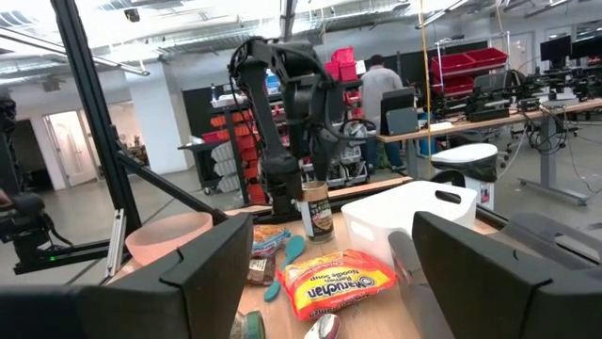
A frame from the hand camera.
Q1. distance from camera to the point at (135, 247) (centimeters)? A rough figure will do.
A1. 57 centimeters

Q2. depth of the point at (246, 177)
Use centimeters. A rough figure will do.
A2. 289 centimeters

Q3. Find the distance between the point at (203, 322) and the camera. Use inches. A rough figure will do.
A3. 3 inches

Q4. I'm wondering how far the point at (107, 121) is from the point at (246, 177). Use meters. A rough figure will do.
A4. 2.24 meters

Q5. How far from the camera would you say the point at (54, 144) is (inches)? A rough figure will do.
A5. 192 inches

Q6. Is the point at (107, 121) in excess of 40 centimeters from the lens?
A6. yes

